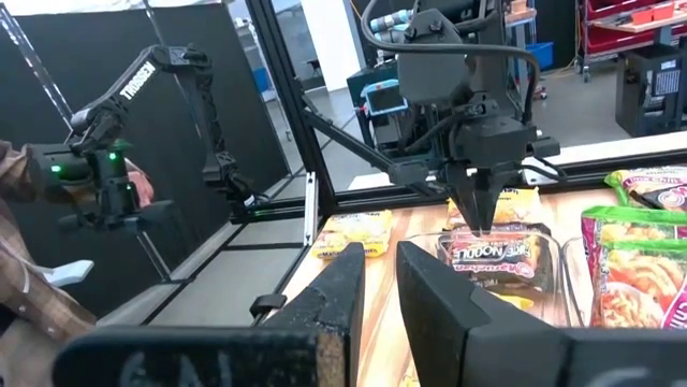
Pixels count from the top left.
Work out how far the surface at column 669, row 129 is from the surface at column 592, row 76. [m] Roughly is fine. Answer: 1.7 meters
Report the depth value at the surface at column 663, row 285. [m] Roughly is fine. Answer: 0.3 meters
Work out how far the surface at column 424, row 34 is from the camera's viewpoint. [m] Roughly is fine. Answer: 0.3 meters
